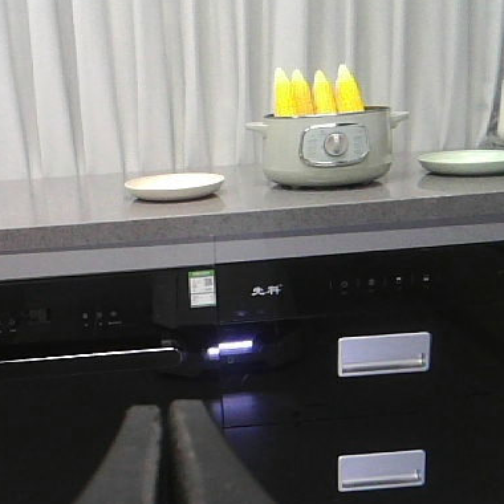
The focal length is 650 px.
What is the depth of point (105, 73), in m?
1.62
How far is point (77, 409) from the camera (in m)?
1.17
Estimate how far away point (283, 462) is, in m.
1.23
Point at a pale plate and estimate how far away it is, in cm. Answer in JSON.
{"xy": [146, 190], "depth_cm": 120.1}
